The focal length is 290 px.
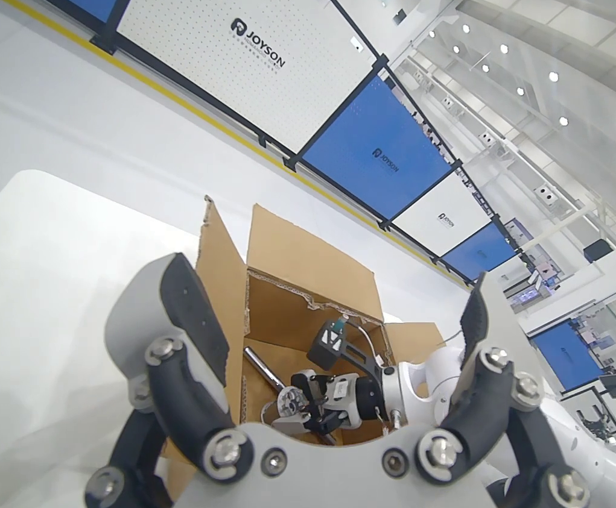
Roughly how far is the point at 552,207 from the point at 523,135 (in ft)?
5.684

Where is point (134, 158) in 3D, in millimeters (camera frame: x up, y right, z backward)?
(478, -866, -1490)

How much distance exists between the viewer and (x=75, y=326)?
1.186 feet

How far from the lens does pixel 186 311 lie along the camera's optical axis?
0.327ft

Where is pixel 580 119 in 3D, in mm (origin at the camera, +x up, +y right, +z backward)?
(2541, 5047, -4690)

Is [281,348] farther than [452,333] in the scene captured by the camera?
No

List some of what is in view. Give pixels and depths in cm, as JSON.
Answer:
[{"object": "box", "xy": [304, 278], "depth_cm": 46.2}, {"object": "rod", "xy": [262, 367], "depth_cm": 48.7}]

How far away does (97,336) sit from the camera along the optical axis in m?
0.372

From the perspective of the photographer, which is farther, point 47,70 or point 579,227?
point 579,227

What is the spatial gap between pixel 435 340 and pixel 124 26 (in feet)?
8.004

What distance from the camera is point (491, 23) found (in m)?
5.239

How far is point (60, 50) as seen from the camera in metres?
1.536

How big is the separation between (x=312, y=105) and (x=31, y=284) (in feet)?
7.693

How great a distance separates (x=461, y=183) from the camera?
312.5cm

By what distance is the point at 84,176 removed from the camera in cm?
124.0

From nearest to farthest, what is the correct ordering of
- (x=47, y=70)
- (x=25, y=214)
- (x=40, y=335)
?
(x=40, y=335)
(x=25, y=214)
(x=47, y=70)

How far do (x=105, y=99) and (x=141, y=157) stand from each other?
0.405m

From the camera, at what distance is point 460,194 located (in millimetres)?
3266
